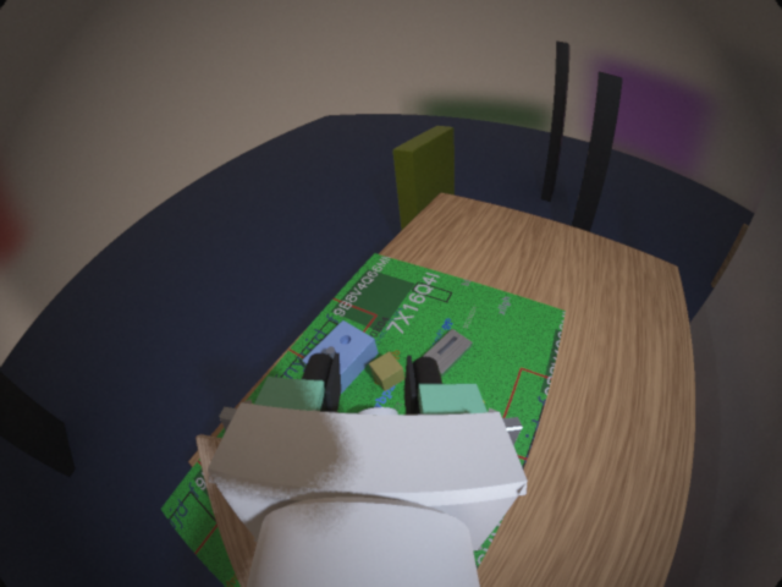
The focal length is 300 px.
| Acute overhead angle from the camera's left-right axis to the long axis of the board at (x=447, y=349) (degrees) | 43 |
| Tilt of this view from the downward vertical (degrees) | 45 |
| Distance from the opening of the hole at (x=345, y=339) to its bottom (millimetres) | 10 |
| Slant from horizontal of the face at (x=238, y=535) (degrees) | 38 |
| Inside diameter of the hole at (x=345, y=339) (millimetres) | 15 |
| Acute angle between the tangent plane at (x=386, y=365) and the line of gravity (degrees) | 90 |
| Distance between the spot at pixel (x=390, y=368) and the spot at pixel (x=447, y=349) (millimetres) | 82 |
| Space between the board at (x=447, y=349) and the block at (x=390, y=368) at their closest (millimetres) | 32 |
